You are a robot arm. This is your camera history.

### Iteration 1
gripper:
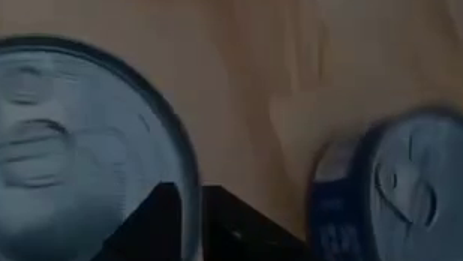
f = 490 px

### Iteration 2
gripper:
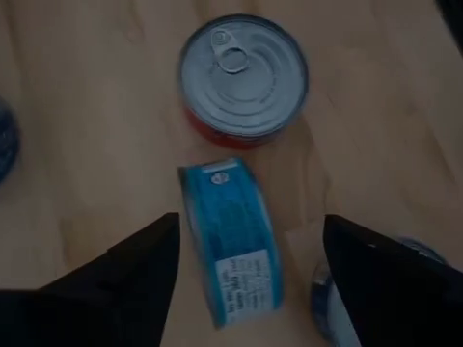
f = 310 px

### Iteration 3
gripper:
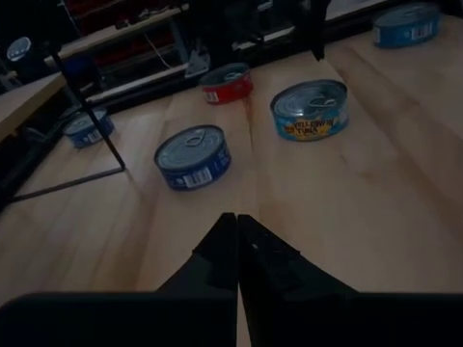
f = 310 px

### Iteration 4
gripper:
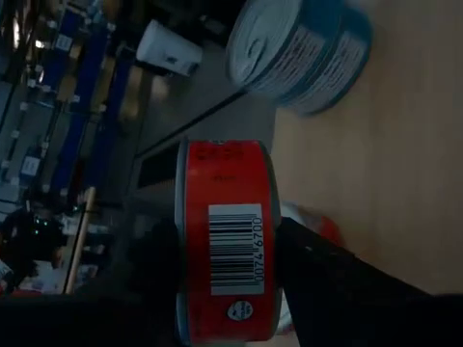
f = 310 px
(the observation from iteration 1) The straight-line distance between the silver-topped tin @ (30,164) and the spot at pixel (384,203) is 0.13 meters.
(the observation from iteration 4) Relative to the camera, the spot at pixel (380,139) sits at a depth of 0.19 meters.
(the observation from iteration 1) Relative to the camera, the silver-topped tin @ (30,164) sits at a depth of 0.12 meters.
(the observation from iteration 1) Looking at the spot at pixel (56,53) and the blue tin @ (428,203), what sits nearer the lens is the spot at pixel (56,53).
